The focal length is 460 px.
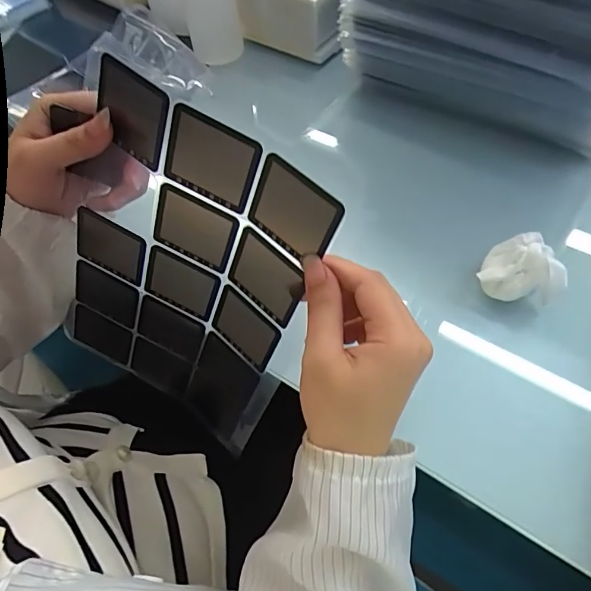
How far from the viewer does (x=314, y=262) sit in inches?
10.36

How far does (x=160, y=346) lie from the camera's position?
394 mm

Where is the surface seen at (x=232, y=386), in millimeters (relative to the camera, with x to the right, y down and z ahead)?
(-51, 73, 372)

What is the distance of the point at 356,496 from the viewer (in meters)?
0.232

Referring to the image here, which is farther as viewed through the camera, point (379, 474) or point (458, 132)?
point (458, 132)

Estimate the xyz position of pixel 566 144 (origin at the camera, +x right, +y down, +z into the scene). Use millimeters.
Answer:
(261, -145, 446)

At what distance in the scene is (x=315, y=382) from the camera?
0.241m

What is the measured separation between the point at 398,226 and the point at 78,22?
0.591 metres

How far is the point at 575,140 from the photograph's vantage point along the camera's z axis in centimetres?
43.7

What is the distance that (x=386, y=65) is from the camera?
0.480 meters

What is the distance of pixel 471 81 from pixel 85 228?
373 mm

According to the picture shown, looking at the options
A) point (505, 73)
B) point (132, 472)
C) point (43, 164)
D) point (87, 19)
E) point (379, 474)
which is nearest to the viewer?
point (379, 474)

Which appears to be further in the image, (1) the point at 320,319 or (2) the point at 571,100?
(2) the point at 571,100

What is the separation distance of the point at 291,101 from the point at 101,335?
13.72 inches

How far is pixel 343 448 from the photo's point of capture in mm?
234

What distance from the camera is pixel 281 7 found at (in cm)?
53.7

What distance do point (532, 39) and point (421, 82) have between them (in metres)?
0.112

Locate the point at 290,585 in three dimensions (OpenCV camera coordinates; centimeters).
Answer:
(-0.3, 16.4, 26.1)

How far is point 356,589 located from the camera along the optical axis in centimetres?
23.9

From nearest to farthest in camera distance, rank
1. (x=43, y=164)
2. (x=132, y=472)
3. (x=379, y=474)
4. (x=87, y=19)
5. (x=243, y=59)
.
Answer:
(x=379, y=474) < (x=43, y=164) < (x=132, y=472) < (x=243, y=59) < (x=87, y=19)

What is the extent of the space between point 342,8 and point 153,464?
48.2cm

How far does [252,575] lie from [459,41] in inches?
18.03

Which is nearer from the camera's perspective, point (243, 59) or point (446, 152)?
point (446, 152)
